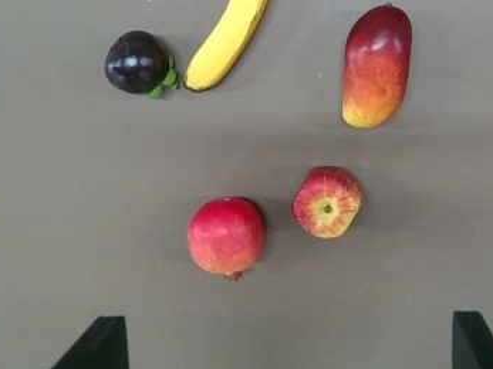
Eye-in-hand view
Q1. What size is the elongated red fruit @ 378,41 along its longest edge?
A1. approximately 11.4 cm

Q2. 20 cm: is the apple @ 328,197 wider than that? Reply YES or NO.
A2. NO

Q3. Between the banana @ 218,54 and the apple @ 328,197, how far is it?
A3. approximately 17.7 cm

Q4. Set the gripper width for the elongated red fruit @ 378,41: how wide is it?
A4. approximately 6.0 cm

Q5. What's the depth of the banana in this frame?
A5. approximately 53.8 cm

